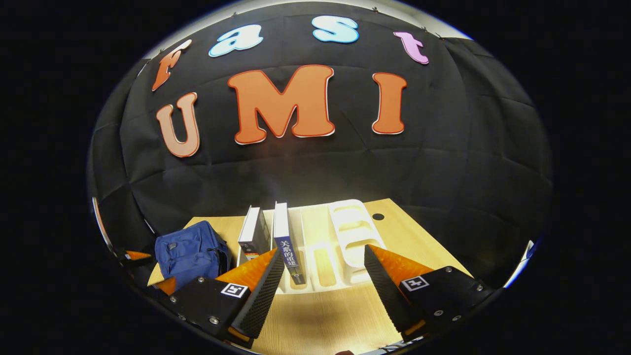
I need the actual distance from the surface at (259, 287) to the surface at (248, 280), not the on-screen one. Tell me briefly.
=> Approximately 1.0 cm.
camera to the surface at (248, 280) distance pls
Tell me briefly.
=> Roughly 7.1 cm.
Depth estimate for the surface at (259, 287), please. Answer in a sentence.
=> It's 6.7 cm away.
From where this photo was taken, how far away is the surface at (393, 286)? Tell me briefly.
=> Estimated at 6.0 cm.
